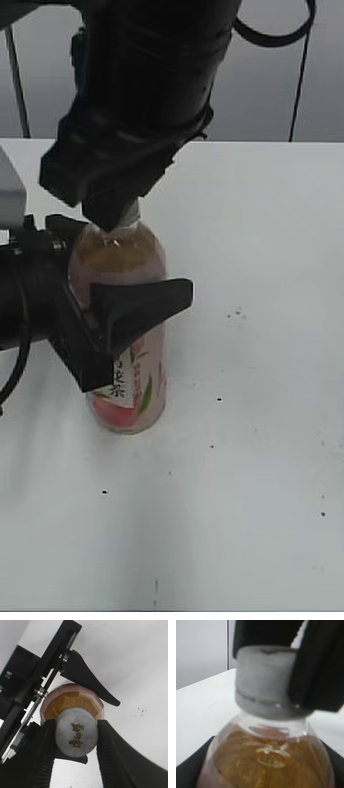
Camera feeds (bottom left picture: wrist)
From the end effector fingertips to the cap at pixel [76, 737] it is 0.017 m.
